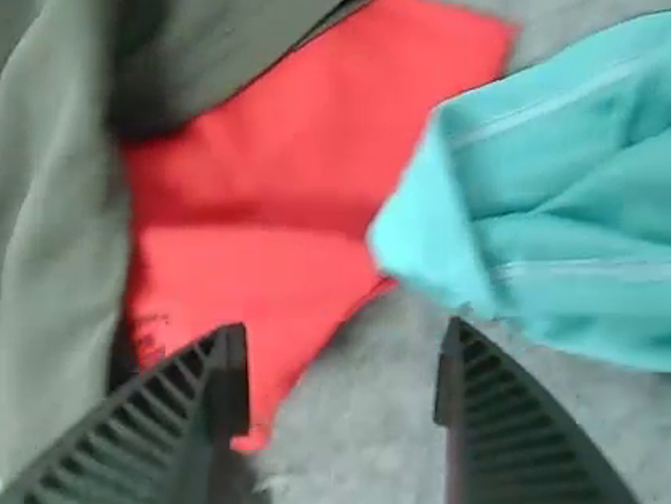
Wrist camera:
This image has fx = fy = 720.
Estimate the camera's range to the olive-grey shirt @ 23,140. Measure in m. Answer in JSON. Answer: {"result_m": 0.221}
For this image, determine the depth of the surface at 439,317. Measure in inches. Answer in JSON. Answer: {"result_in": 9.6}
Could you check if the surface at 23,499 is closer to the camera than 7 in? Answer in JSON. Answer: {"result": true}
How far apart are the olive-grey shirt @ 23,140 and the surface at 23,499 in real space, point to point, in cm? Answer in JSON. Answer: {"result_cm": 16.1}
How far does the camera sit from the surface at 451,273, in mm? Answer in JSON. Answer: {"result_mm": 196}
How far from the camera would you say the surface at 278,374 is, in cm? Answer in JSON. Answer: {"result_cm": 20.4}
